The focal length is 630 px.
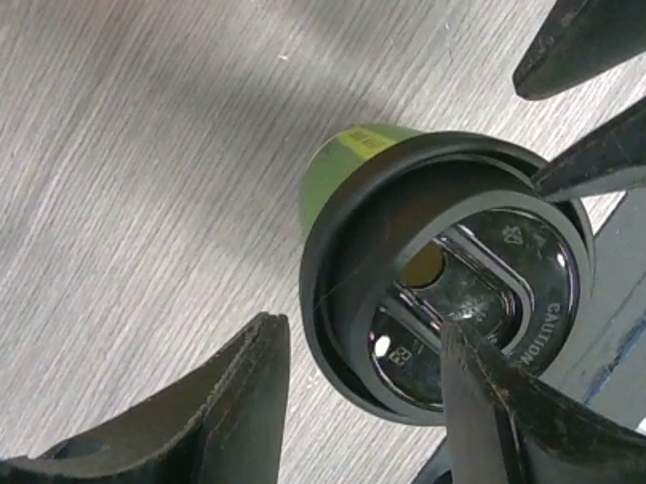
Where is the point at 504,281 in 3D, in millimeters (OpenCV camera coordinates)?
(48, 10, 161)

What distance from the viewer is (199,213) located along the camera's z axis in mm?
269

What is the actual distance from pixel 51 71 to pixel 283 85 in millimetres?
86

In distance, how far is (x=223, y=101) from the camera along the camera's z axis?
0.839ft

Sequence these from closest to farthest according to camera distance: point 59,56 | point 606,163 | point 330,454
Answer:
point 606,163 < point 59,56 < point 330,454

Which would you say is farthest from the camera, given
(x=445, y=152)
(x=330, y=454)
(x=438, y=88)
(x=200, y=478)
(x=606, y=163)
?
(x=330, y=454)

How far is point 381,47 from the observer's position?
0.848 feet

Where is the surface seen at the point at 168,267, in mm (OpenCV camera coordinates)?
(-65, 11, 274)

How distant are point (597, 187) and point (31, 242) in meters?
0.22

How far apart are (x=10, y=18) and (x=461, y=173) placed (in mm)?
177

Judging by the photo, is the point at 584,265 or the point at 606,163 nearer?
the point at 606,163

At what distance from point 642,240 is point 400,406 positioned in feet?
0.69

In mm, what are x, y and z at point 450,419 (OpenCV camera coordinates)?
(26, 36, 127)

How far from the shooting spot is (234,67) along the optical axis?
0.25 metres

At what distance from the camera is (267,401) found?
11.7cm

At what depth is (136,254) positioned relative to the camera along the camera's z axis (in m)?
0.27

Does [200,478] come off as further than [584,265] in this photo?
No

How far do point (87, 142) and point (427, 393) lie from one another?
0.17m

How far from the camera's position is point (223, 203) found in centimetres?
26.9

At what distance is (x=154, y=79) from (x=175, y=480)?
0.688 feet

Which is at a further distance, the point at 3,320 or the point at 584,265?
the point at 3,320

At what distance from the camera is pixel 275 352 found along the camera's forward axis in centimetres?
12.8

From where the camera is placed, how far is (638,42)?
0.437 feet
